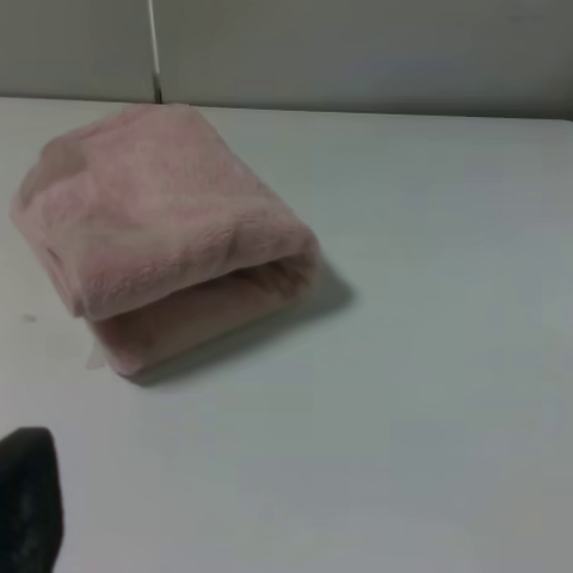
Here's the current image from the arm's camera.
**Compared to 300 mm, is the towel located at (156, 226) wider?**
nope

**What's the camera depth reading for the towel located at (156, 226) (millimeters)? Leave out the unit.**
452

